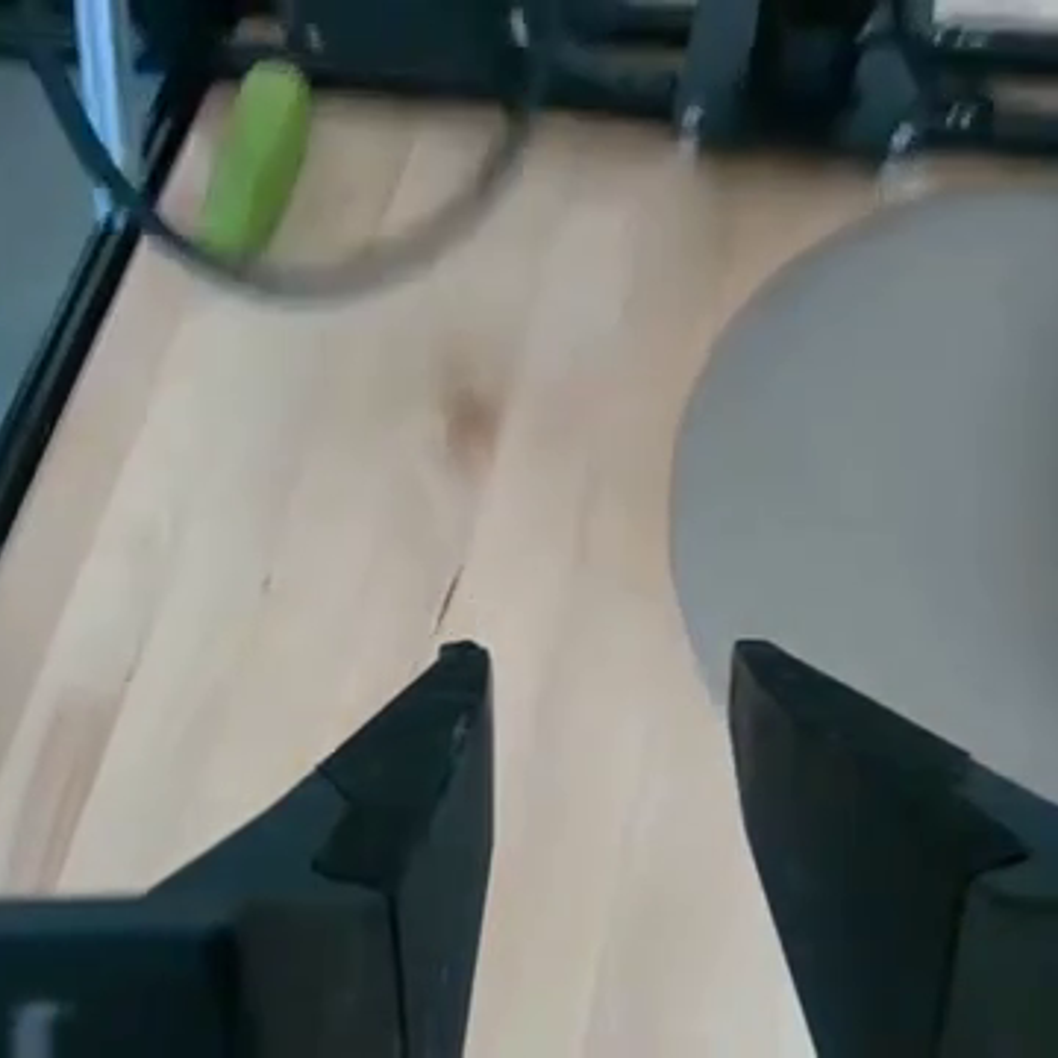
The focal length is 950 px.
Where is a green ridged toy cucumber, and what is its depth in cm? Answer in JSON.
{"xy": [271, 113], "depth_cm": 52.0}
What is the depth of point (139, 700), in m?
0.439
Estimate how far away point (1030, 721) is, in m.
0.391
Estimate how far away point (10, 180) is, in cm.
154.5
